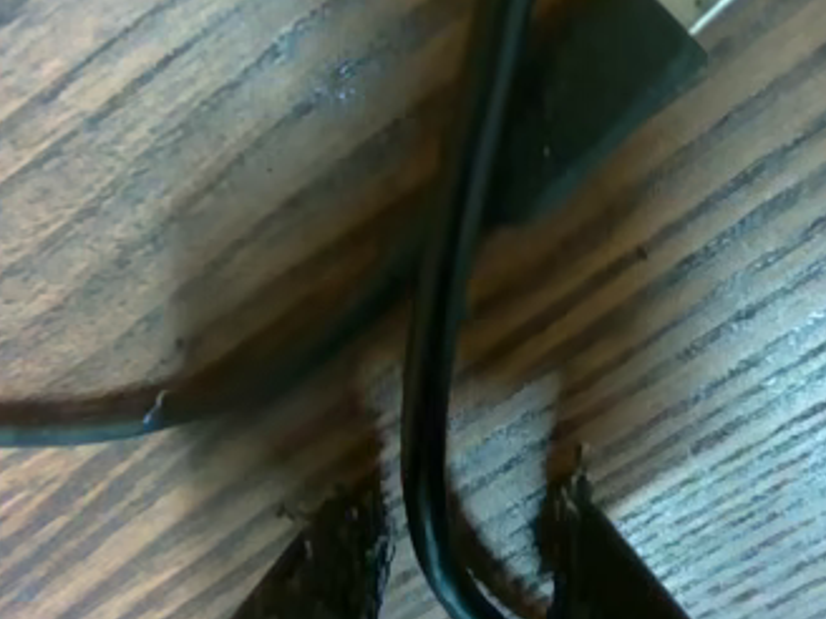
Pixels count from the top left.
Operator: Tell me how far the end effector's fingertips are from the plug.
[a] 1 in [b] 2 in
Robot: b
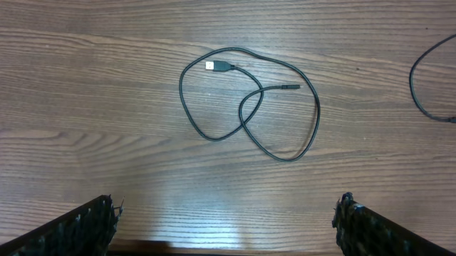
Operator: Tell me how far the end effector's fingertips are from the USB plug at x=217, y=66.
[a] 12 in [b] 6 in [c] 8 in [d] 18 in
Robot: a
